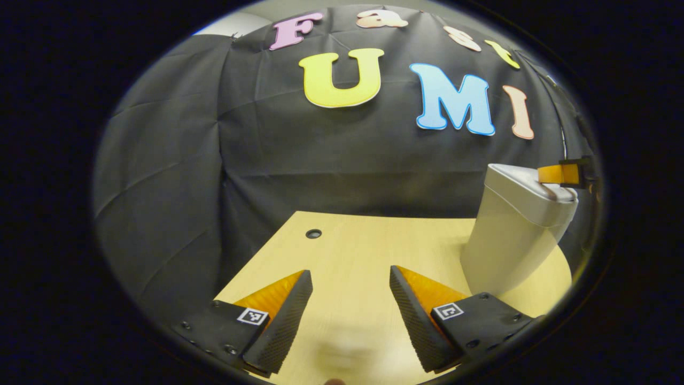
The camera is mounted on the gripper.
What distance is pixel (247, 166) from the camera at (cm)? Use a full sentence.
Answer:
The range from the camera to pixel (247, 166) is 73.9 cm.
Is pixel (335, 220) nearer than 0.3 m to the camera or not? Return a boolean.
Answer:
False
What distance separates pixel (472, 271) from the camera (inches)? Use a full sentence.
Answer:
Relative to the camera, pixel (472, 271) sits at a depth of 11.8 in.
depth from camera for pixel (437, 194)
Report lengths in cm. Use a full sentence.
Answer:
The distance from the camera to pixel (437, 194) is 62.2 cm.
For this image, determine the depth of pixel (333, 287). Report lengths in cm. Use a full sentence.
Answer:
In this image, the depth of pixel (333, 287) is roughly 37.3 cm.
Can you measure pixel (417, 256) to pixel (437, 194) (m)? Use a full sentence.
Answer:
The direct distance between pixel (417, 256) and pixel (437, 194) works out to 0.318 m.
